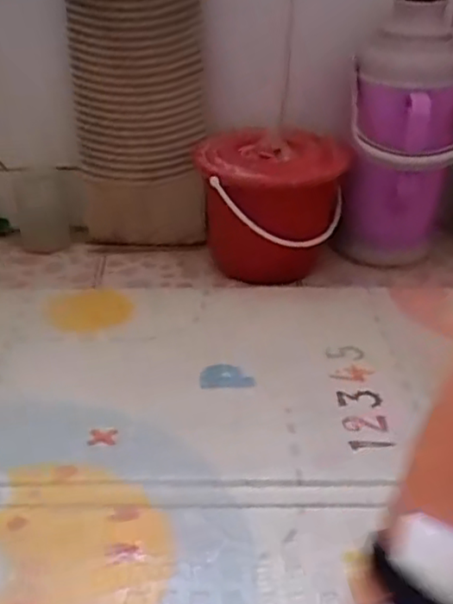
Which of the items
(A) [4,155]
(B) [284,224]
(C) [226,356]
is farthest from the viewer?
(A) [4,155]

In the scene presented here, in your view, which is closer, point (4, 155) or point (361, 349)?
point (361, 349)

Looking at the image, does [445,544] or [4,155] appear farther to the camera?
[4,155]

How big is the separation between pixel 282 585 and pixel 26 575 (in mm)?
214

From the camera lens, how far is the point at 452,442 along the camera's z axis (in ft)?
1.10

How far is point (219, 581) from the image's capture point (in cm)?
52.1

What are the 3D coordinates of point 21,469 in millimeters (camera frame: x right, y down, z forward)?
(-203, 166, 620)

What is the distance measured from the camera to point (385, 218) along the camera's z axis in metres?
0.97

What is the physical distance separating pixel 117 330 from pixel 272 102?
0.70 m

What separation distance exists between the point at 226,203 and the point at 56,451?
1.428ft

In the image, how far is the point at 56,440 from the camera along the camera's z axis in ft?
2.13

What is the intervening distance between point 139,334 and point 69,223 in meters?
0.45

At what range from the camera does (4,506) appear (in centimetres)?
59.1

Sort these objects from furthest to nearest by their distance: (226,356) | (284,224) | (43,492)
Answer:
1. (284,224)
2. (226,356)
3. (43,492)

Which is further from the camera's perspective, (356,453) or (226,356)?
(226,356)

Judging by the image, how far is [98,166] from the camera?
117.1 centimetres

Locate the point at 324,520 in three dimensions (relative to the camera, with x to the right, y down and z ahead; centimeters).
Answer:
(8.9, 20.0, 58.5)

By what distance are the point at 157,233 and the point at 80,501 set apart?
629mm

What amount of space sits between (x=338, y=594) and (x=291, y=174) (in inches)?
21.56

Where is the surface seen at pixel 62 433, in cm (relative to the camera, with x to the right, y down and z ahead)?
(-17.3, 13.9, 66.3)

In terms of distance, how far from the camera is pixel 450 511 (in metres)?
0.34

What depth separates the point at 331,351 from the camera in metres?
0.81

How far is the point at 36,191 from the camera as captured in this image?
45.04 inches
